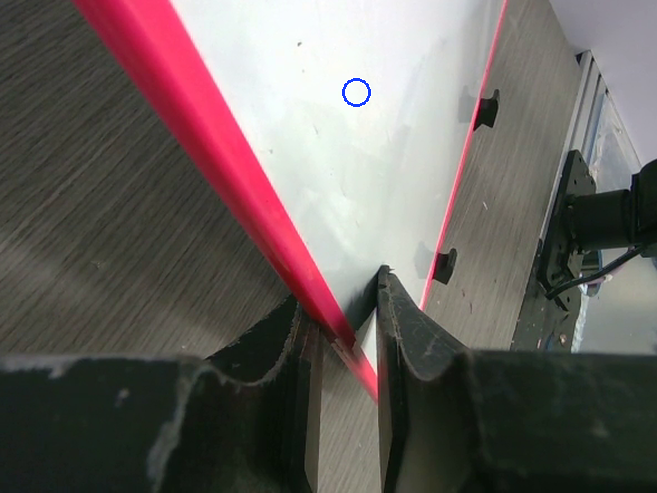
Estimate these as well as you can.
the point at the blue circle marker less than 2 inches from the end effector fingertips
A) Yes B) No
B)
